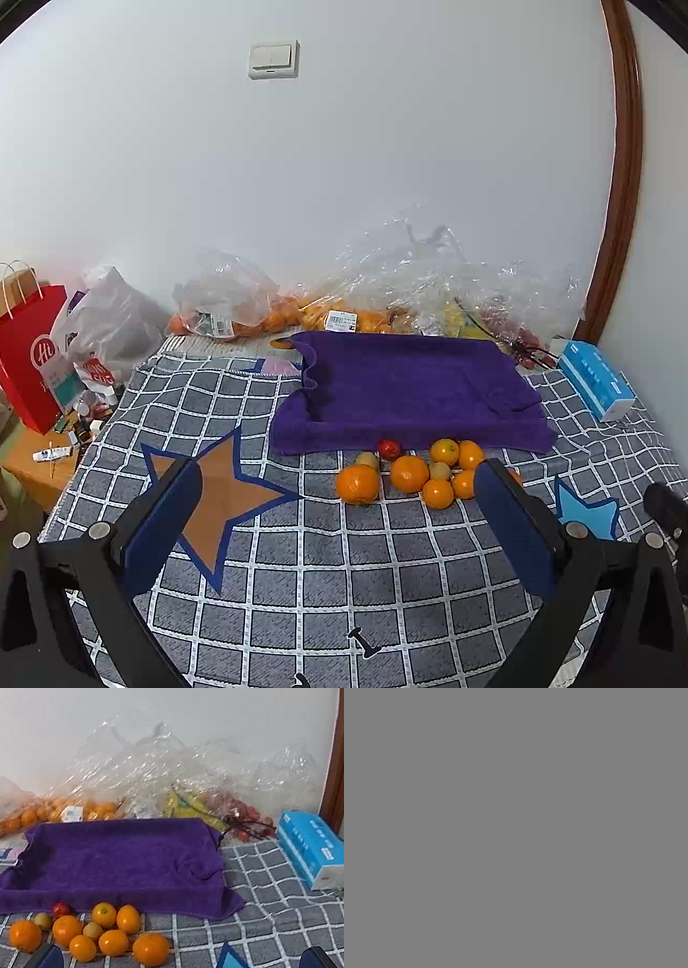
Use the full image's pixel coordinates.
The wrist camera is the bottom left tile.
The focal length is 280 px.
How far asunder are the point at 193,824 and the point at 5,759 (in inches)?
19.74

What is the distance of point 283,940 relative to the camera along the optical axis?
308 mm

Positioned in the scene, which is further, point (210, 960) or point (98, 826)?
point (98, 826)

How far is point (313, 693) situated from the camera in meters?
0.572

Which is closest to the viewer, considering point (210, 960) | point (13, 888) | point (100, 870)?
point (210, 960)

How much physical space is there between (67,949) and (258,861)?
0.341 meters

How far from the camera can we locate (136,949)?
0.956ft

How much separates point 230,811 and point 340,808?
35.2cm

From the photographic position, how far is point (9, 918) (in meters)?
0.351

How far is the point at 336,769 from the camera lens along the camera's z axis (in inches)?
24.77

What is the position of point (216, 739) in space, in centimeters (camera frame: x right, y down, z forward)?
(10.1, -20.9, 62.6)

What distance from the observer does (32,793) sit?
59.9 cm

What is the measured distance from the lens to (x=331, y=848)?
404 millimetres

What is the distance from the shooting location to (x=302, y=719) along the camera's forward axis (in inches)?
23.76

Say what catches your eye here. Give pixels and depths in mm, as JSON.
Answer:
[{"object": "fruits", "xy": [91, 932], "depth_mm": 314}, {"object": "checked cloth", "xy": [334, 921], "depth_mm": 327}, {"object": "purple towel-lined tray", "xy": [122, 858], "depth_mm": 480}]

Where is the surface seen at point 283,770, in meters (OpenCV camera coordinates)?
(0.253, -0.138, 0.595)

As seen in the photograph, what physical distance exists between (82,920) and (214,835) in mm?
276

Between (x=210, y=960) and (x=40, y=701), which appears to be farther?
(x=40, y=701)
